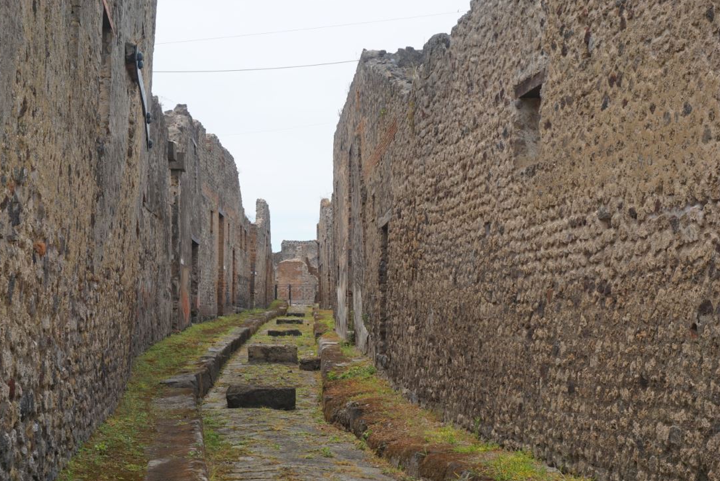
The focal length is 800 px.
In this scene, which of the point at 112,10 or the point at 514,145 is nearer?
the point at 514,145

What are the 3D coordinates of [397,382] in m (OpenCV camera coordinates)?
(0.38, 1.48, 8.37)

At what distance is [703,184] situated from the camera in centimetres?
343

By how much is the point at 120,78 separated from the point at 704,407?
5.38 meters

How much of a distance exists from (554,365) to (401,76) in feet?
18.5

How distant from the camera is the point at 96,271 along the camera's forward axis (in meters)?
5.65

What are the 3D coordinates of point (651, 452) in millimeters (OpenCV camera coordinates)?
(1333, 971, 3710)

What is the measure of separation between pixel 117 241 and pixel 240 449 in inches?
80.0

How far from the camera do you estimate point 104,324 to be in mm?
6076

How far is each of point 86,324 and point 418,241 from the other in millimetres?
3428

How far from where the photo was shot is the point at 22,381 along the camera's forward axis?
11.7ft

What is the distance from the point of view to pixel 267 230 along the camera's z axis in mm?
36211

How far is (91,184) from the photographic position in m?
5.41

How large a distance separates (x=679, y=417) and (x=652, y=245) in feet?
2.58

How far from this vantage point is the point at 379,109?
33.1 ft

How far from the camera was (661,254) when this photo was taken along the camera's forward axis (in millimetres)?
3697

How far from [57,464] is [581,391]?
112 inches

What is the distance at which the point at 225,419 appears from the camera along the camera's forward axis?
7.61 metres

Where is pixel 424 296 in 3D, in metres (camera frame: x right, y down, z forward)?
(0.60, 0.52, 7.46)

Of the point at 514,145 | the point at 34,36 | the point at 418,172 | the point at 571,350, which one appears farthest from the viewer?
the point at 418,172

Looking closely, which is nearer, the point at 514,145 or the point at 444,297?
the point at 514,145

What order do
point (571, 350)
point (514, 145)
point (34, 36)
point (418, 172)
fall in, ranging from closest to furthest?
point (34, 36) → point (571, 350) → point (514, 145) → point (418, 172)

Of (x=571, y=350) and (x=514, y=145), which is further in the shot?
(x=514, y=145)
